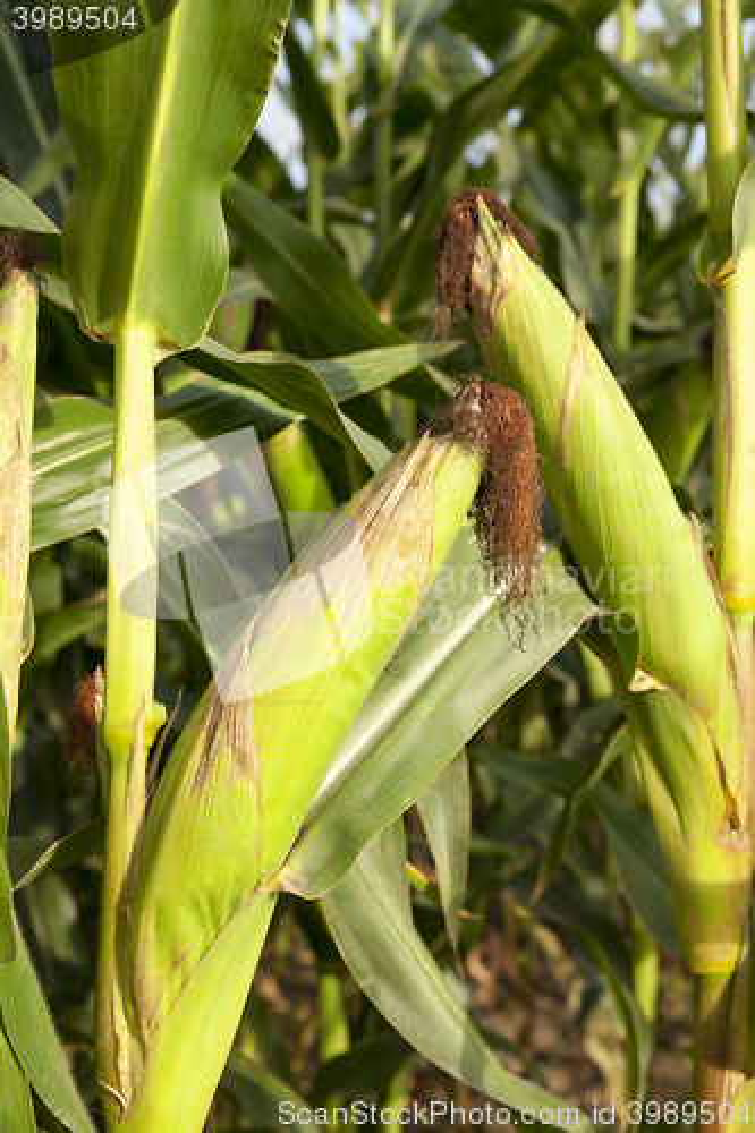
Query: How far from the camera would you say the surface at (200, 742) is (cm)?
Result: 34.4
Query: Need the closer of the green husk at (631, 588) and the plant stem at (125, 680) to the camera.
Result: plant stem
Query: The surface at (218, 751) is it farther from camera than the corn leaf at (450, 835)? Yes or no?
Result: no
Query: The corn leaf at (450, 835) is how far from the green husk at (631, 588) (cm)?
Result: 13.5
